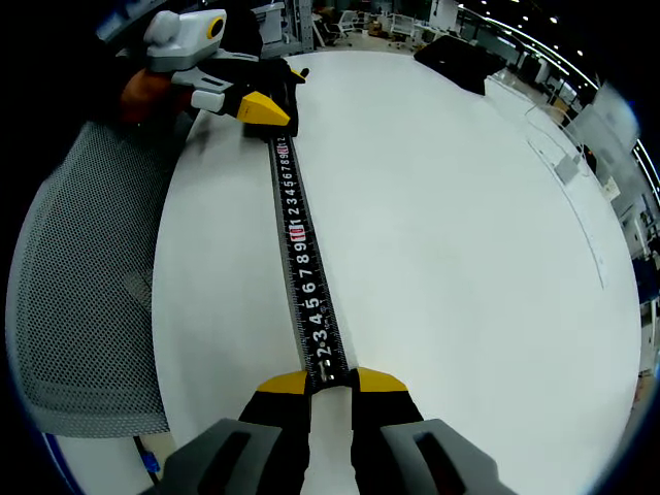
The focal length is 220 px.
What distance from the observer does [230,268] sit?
0.148 m

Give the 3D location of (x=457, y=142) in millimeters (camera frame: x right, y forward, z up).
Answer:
(153, 204, 146)

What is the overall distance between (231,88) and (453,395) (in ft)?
1.004

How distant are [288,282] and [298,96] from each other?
0.874ft

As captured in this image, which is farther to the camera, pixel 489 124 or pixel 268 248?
pixel 489 124

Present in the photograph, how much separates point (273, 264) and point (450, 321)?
13.0 cm

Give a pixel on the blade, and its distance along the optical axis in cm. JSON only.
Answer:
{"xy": [297, 249], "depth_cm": 13.7}

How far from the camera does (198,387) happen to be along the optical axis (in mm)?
115

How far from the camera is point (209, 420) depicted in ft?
0.349

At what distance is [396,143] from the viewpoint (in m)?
0.197

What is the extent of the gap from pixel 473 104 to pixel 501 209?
274 millimetres

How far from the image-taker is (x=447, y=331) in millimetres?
130

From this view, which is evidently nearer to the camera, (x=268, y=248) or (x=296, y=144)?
(x=268, y=248)

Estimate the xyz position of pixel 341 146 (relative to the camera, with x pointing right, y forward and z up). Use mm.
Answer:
(10, 193, 114)

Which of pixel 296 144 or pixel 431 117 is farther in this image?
pixel 431 117

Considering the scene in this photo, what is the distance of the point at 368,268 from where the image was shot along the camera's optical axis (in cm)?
14.7

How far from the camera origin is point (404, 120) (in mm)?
216

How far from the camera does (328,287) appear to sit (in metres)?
0.142
